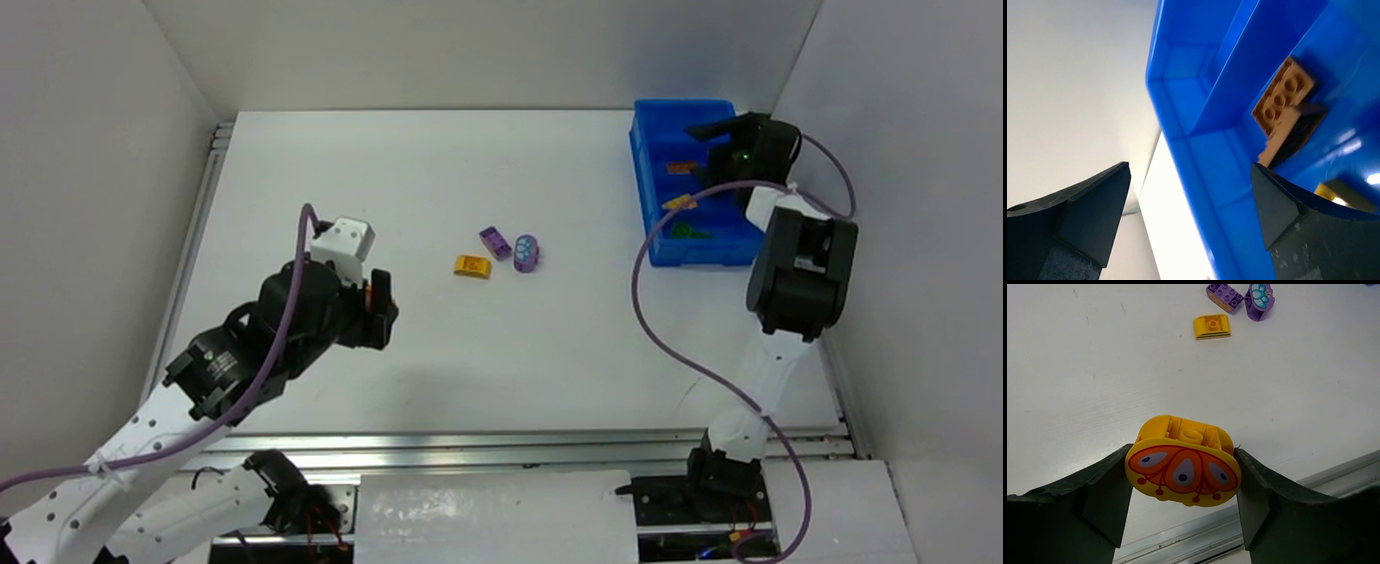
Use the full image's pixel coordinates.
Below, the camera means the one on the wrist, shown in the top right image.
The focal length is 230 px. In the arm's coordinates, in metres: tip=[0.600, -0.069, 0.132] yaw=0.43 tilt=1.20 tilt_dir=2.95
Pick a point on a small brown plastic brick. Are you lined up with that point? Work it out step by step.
Small brown plastic brick: at (1284, 96)
Spot straight below the gripper: (1265, 152)
Error right in the image ≈ -0.010 m, after correcting for the viewing angle (in raw pixels, the point is right of the landing spot)
Error up in the image ≈ 0.041 m
Image right, in the arm's axes = (cos(yaw), sin(yaw)) = (cos(0.43), sin(0.43)) = (0.909, 0.417)
Image up, in the arm's axes = (-sin(yaw), cos(yaw)) = (-0.417, 0.909)
Move = error right × image right + error up × image up = -0.010 × (0.909, 0.417) + 0.041 × (-0.417, 0.909) = (-0.026, 0.033) m
Target = tip + move = (0.600, -0.069) + (-0.026, 0.033) = (0.574, -0.036) m
Distance to move = √((-0.026)² + 0.033²) = 0.042 m
Lined up (within 0.02 m)? 0.042 ≥ 0.02, so no
